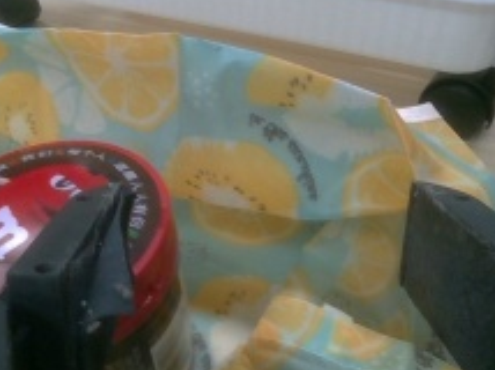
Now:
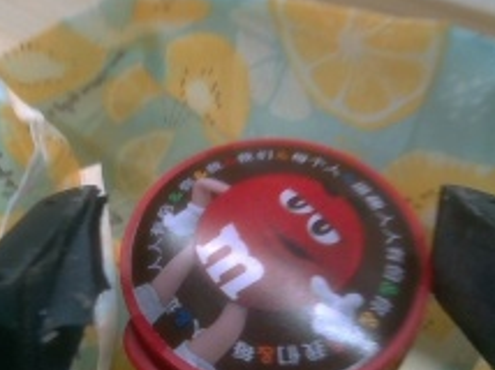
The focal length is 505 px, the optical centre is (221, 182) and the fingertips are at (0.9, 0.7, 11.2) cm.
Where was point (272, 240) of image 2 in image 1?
[38, 212]
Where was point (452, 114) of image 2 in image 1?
[195, 103]
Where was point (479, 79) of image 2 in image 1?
[206, 72]
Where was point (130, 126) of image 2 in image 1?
out of view
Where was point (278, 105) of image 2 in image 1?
[81, 123]
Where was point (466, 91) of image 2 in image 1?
[200, 83]
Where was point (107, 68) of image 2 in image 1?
out of view
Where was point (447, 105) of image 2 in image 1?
[191, 96]
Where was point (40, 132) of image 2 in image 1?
out of view
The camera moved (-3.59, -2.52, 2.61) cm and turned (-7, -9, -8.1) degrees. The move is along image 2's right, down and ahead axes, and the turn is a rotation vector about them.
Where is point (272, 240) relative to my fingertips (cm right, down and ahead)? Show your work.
Match in image 1: (38, 212)
Lens distortion: small
Corrected for the turn = (38, 212) rotated by (7, 9, 8.1) degrees = (125, 131)
Parallax in x = 125 - 272 = -147 px
Pixels from centre = 125 - 221 = -96 px
Depth = (focal length × move right - pixels from centre × move ahead) / parallax = (505 × (-3.59) - (-96) × 2.61) / (-147) = (-1812.95 - (-250.56)) / (-147) = -1562.39 / (-147) = 10.6 cm
Right of the camera = (x - centre x) × depth / focal length = (272 - 221) × 10.6 / 505 = 1.1 cm
Down from the camera = (y - centre y) × depth / focal length = (240 - 182) × 10.6 / 505 = 1.2 cm
Offset = (right, down, depth) - fingertips = (1.1, 1.2, 10.6) - (0.9, 0.7, 11.2) = (0.2, 0.5, -0.6) cm
Between the fingers? yes
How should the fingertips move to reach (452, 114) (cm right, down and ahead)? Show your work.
Match in image 1: (195, 103)
Lens distortion: small
Corrected for the turn = (195, 103) rotated by (7, 9, 8.1) degrees = (291, 40)
Parallax in x = 291 - 452 = -161 px
Pixels from centre = 291 - 221 = 70 px
Depth = (focal length × move right - pixels from centre × move ahead) / parallax = (505 × (-3.59) - 70 × 2.61) / (-161) = (-1812.95 - 182.7) / (-161) = -1995.65 / (-161) = 12.4 cm
Right of the camera = (x - centre x) × depth / focal length = (452 - 221) × 12.4 / 505 = 5.7 cm
Down from the camera = (y - centre y) × depth / focal length = (114 - 182) × 12.4 / 505 = -1.7 cm
Offset = (right, down, depth) - fingertips = (5.7, -1.7, 12.4) - (0.9, 0.7, 11.2) = (4.8, -2.4, 1.2) cm
Between the fingers? no
